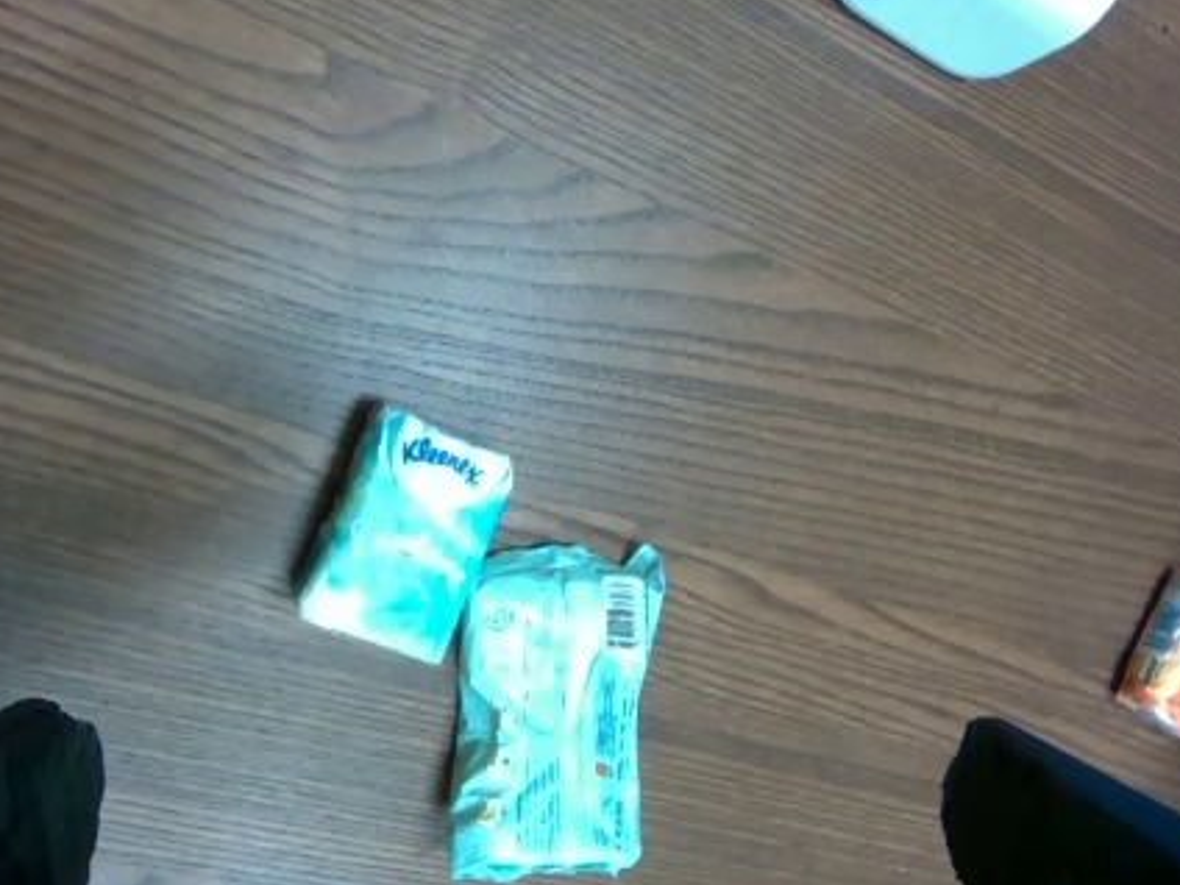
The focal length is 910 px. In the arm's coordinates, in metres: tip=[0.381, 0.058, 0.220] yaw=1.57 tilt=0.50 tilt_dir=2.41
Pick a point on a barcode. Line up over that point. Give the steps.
Barcode: pixel (624, 588)
Where the gripper would land: (281, 472)
Error right in the picture ≈ 0.120 m
Error up in the picture ≈ -0.045 m
Picture right, in the arm's axes = (cos(yaw), sin(yaw)) = (cos(1.57), sin(1.57)) = (0.001, 1.000)
Picture up, in the arm's axes = (-sin(yaw), cos(yaw)) = (-1.000, 0.001)
Move = error right * picture right + error up * picture up = 0.120 * (0.001, 1.000) + (-0.045) * (-1.000, 0.001) = (0.045, 0.120) m
New position = tip + move = (0.381, 0.058) + (0.045, 0.120) = (0.426, 0.178) m
Length of the move = sqrt(0.045^2 + 0.120^2) = 0.128 m
Lined up to begin with (within 0.02 m)? 0.128 >= 0.02, so no
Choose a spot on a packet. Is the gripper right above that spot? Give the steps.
Packet: pixel (560, 613)
Where the gripper would land: (281, 472)
Error right in the picture ≈ 0.094 m
Error up in the picture ≈ -0.051 m
Picture right, in the arm's axes = (cos(yaw), sin(yaw)) = (cos(1.57), sin(1.57)) = (0.001, 1.000)
Picture up, in the arm's axes = (-sin(yaw), cos(yaw)) = (-1.000, 0.001)
Move = error right * picture right + error up * picture up = 0.094 * (0.001, 1.000) + (-0.051) * (-1.000, 0.001) = (0.051, 0.094) m
New position = tip + move = (0.381, 0.058) + (0.051, 0.094) = (0.432, 0.152) m
Length of the move = sqrt(0.051^2 + 0.094^2) = 0.107 m
Lined up (within 0.02 m)? 0.107 >= 0.02, so no
